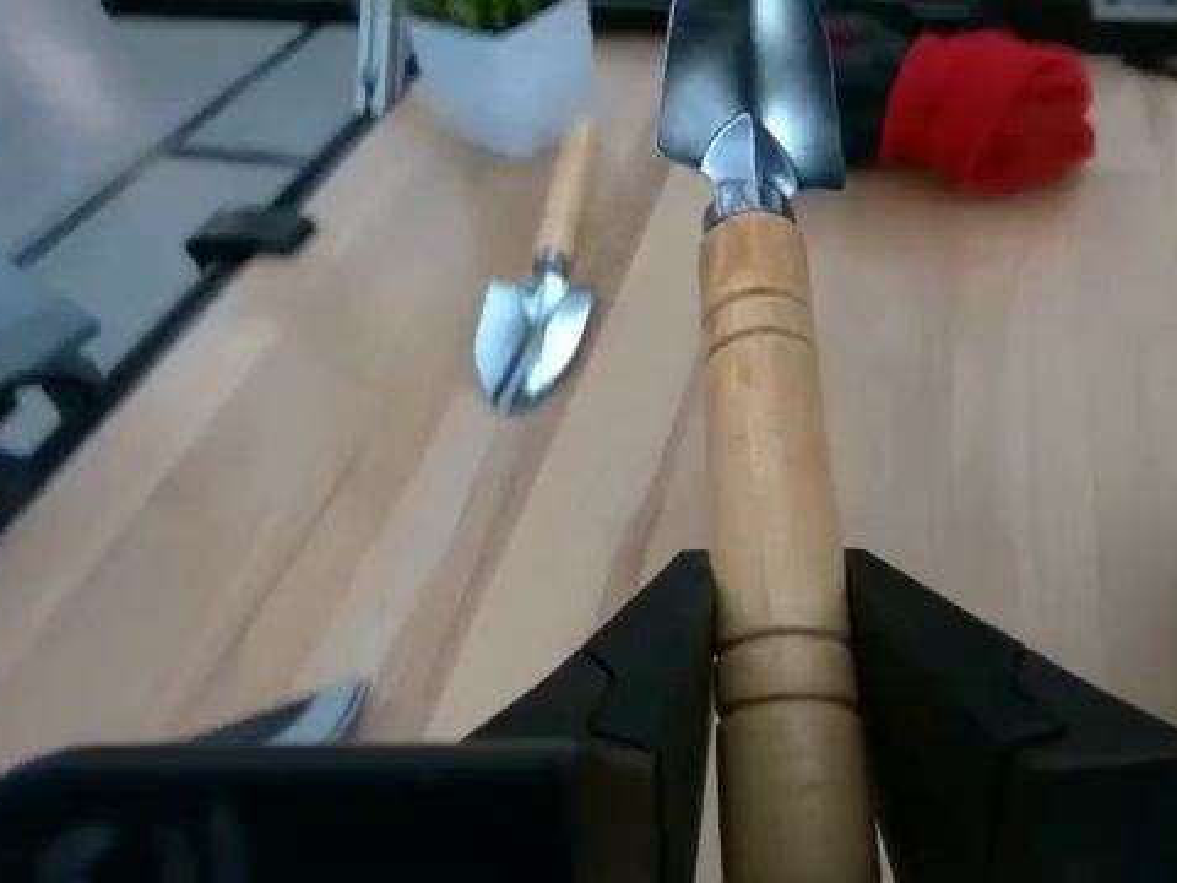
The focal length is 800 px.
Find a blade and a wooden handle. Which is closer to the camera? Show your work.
Blade: at (746, 45), depth ≈ 13.4 cm
Wooden handle: at (790, 734), depth ≈ 8.3 cm
Compare the depths: 8.3 < 13.4
Closer to the camera: wooden handle
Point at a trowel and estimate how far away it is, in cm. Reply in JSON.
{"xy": [533, 320], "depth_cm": 32.1}
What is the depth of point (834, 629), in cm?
9.0
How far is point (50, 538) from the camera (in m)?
0.275
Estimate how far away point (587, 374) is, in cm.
31.1
